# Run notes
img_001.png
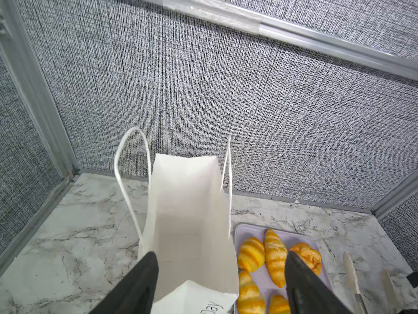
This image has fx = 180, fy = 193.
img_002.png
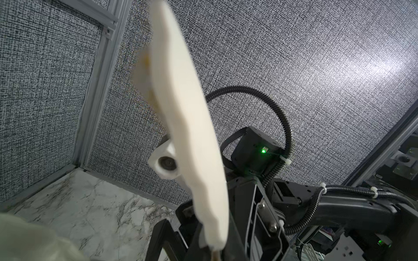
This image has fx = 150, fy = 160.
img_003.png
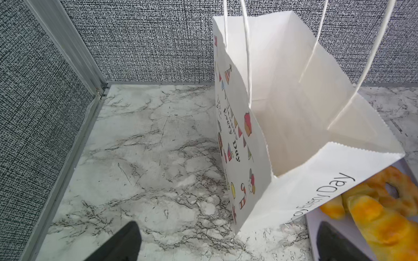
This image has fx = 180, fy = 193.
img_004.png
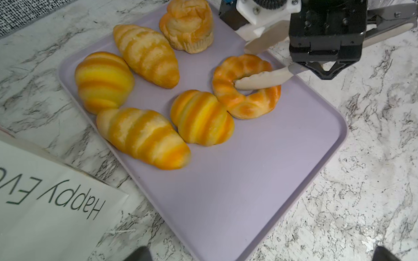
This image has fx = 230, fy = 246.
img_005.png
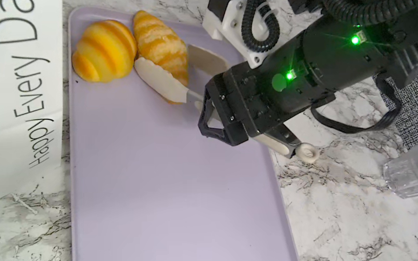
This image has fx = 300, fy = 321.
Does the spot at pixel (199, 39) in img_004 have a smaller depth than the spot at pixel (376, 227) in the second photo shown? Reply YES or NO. NO
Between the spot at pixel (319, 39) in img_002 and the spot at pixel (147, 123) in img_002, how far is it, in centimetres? 62.6 cm
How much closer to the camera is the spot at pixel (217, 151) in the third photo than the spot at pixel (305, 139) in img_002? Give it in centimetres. 13.0 cm
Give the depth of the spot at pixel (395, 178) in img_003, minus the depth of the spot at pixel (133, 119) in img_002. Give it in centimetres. -17.0 cm
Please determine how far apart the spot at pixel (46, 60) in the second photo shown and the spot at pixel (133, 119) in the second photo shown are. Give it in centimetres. 24.0 cm
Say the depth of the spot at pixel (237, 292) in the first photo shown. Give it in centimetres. 18.0 cm
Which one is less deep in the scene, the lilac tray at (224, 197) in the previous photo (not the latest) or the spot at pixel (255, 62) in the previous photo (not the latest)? The lilac tray at (224, 197) in the previous photo (not the latest)
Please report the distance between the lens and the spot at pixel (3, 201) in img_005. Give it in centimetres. 27.0 cm
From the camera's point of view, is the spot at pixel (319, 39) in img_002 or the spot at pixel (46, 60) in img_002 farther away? The spot at pixel (319, 39) in img_002
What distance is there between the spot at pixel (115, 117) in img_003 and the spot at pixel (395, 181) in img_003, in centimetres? 67.4 cm
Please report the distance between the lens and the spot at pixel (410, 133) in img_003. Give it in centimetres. 43.9 cm
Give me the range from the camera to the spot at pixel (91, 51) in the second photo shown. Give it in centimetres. 41.3 cm
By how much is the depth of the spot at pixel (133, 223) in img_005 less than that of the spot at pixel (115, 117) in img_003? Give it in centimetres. 18.2 cm
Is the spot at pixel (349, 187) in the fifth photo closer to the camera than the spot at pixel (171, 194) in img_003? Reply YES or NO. NO
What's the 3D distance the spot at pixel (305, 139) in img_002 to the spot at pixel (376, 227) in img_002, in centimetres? 37.0 cm
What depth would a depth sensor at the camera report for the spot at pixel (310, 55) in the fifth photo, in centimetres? 24.7 cm
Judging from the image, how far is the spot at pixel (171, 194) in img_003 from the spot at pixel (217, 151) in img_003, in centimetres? 13.1 cm
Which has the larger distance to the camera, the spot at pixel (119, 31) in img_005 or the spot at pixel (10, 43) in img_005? The spot at pixel (119, 31) in img_005
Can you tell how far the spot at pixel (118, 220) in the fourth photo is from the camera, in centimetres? 30.1 cm
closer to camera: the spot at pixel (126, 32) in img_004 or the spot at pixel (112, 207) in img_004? The spot at pixel (112, 207) in img_004
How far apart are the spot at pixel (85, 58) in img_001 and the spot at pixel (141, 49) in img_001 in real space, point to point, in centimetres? 13.5 cm
